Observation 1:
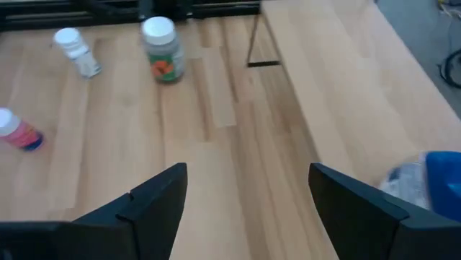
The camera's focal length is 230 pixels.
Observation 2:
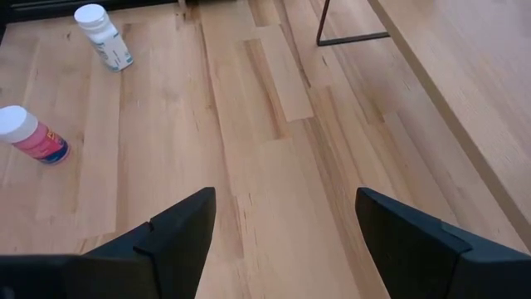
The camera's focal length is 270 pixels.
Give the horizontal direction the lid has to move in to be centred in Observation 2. right
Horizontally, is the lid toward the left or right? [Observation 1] left
